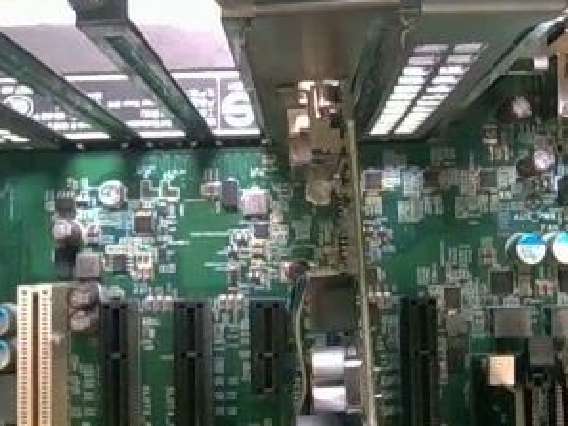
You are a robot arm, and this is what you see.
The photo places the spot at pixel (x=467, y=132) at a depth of 21.2 centimetres.
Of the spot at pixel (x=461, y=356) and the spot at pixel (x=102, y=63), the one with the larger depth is the spot at pixel (x=461, y=356).
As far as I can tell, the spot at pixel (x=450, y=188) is 21.2 centimetres from the camera.
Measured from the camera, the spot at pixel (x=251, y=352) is 20.5 centimetres away.
